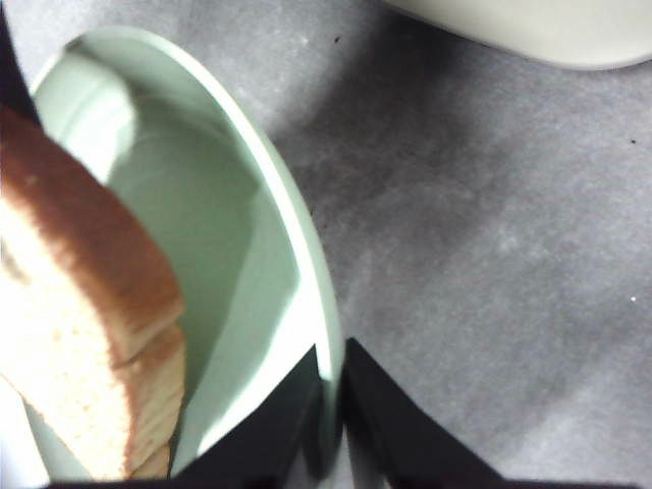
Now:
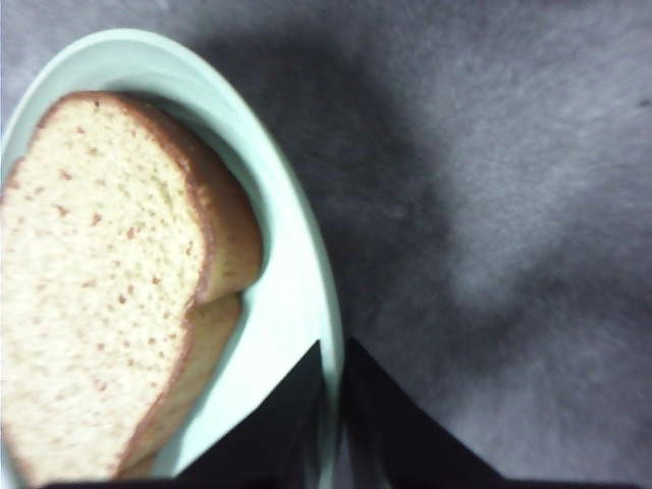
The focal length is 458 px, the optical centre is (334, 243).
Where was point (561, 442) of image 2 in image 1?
[564, 344]
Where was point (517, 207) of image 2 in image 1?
[549, 197]
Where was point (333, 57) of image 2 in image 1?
[433, 92]
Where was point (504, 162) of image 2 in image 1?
[544, 169]
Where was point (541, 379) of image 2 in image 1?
[554, 304]
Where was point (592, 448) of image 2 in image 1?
[583, 348]
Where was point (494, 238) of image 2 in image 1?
[532, 216]
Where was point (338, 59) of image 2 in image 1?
[437, 94]
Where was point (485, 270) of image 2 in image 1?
[524, 235]
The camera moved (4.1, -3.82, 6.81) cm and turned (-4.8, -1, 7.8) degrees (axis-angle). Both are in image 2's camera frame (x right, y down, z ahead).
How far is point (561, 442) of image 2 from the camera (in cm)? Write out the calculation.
Match in image 1: (564, 344)
Lens distortion: small
Without the rotation = (564, 344) rotated by (4.8, 1, -7.8) degrees = (580, 273)
Shift in y = 273 − 442 = -169 px
Pixels from centre = 273 − 243 = 30 px
Depth = (focal length × move down − pixels from centre × move ahead) / shift = (458 × (-3.82) − 30 × 6.81) / (-169) = (-1749.56 − 204.3) / (-169) = -1953.86 / (-169) = 11.6 cm
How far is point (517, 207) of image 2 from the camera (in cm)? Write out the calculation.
Match in image 1: (549, 197)
Lens distortion: small
Without the rotation = (549, 197) rotated by (4.8, 1, -7.8) degrees = (551, 127)
Shift in y = 127 − 207 = -80 px
Pixels from centre = 127 − 243 = -116 px
Depth = (focal length × move down − pixels from centre × move ahead) / shift = (458 × (-3.82) − (-116) × 6.81) / (-80) = (-1749.56 − (-789.96)) / (-80) = -959.6 / (-80) = 12.0 cm
